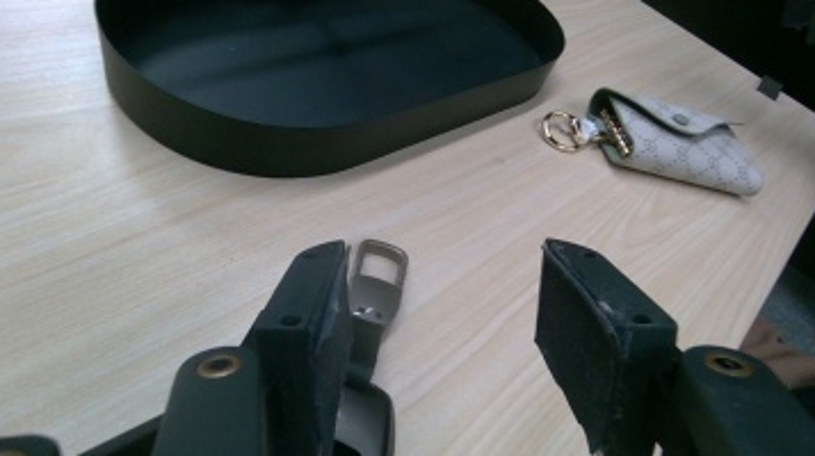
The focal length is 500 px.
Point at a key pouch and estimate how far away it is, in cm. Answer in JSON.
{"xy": [660, 140], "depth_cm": 29.9}
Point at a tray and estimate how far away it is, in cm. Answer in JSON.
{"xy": [284, 74], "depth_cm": 26.6}
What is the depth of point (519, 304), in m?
0.215
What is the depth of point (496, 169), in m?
0.269
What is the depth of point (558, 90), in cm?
34.8
